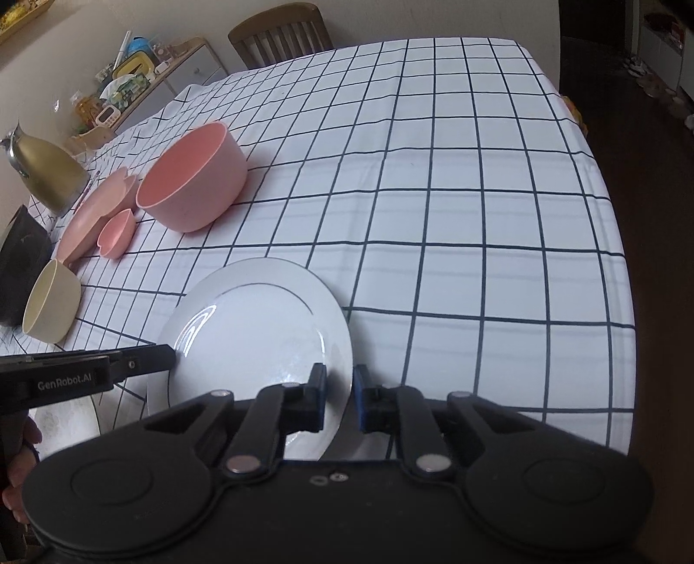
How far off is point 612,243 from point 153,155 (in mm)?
618

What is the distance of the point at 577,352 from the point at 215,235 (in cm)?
29.0

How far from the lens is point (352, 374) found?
14.6cm

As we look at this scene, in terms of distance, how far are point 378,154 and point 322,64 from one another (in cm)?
26.8

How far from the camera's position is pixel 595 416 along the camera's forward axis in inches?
4.64

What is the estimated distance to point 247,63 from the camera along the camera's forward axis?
101.0 centimetres

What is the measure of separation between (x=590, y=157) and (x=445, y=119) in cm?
13.3

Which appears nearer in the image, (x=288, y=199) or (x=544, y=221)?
(x=544, y=221)

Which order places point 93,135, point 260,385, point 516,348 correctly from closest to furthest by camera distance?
point 516,348 → point 260,385 → point 93,135

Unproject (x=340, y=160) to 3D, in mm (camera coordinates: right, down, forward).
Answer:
(0, -116, 263)

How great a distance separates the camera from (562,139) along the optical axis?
0.20m

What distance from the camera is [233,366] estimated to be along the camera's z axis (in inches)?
7.28

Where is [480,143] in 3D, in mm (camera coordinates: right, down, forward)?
(113, -122, 223)

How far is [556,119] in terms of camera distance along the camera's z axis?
21.0 centimetres

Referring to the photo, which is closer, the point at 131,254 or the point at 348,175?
the point at 348,175

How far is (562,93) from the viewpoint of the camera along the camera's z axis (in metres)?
0.87

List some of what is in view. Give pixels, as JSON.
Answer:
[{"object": "cream bowl", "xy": [50, 306]}]

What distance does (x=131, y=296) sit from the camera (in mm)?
287
